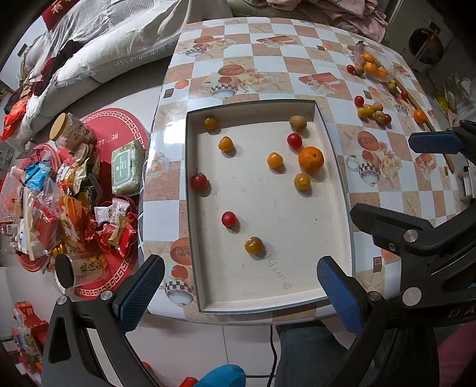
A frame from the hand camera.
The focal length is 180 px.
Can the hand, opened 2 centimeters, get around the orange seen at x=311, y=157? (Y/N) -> N
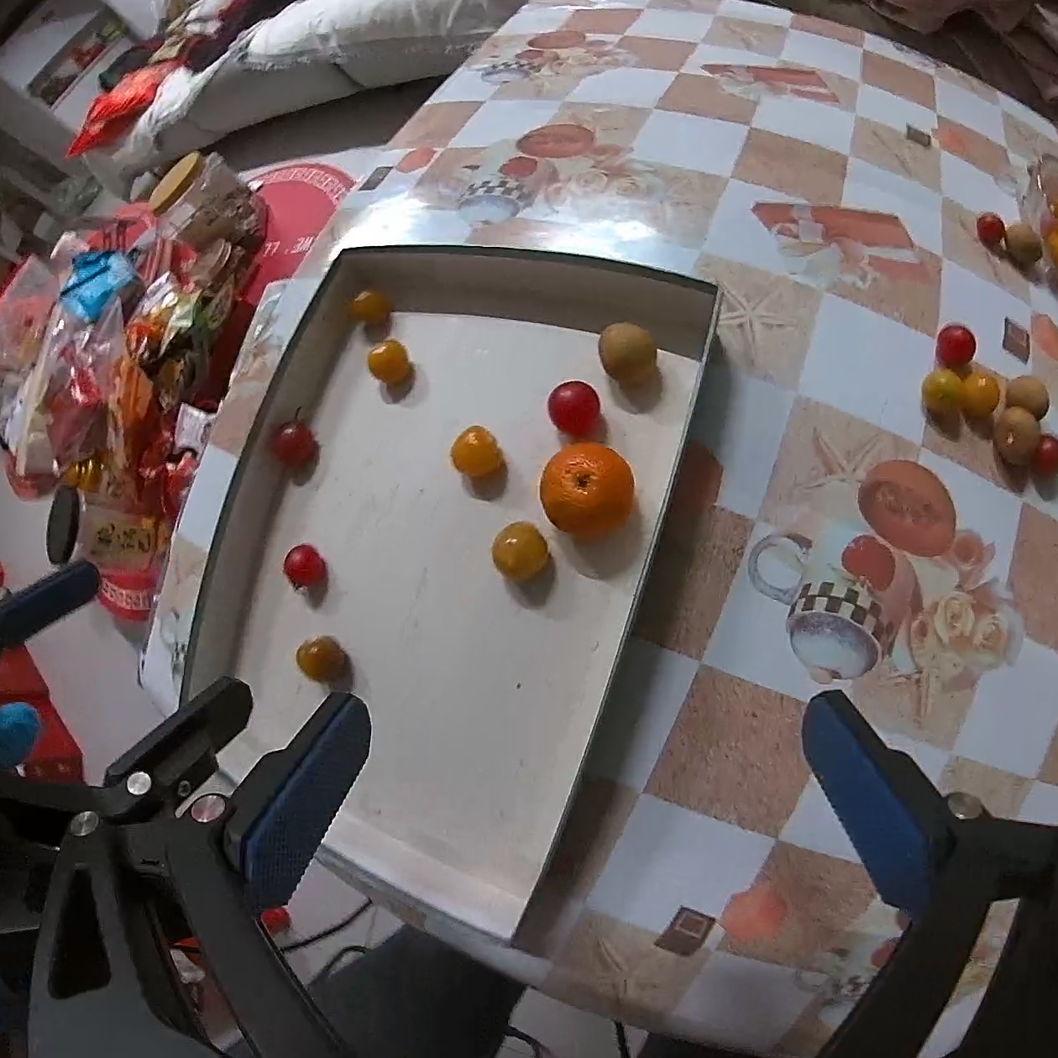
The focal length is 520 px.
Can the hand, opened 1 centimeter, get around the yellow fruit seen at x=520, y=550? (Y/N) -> N
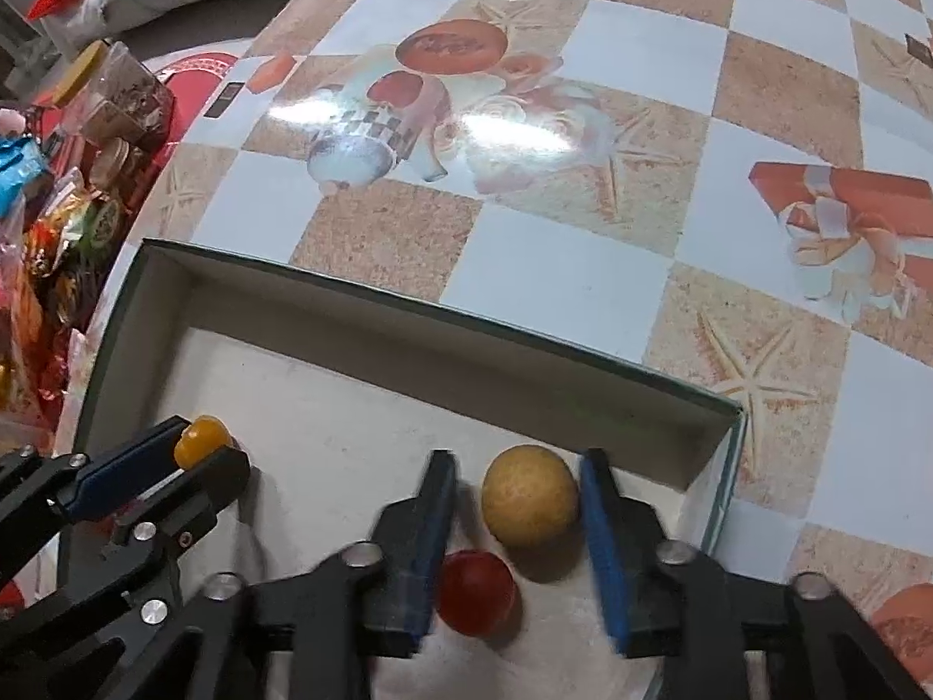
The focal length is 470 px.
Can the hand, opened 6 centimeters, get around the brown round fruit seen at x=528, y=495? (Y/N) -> Y
